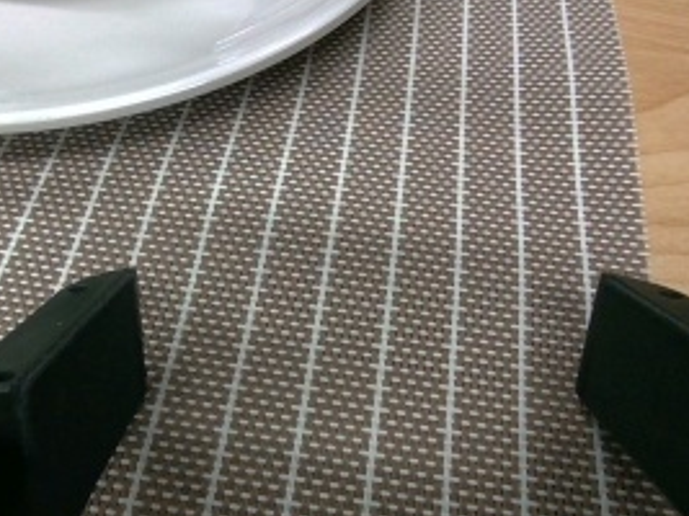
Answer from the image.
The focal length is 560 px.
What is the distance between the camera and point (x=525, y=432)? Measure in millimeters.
99 millimeters.

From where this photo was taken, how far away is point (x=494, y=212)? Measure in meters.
0.12 meters.

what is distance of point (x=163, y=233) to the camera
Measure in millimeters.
115 millimeters.

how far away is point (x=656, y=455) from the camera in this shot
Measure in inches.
3 inches.

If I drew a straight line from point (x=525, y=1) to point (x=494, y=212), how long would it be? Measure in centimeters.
7 centimeters.

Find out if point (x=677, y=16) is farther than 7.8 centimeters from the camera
Yes.

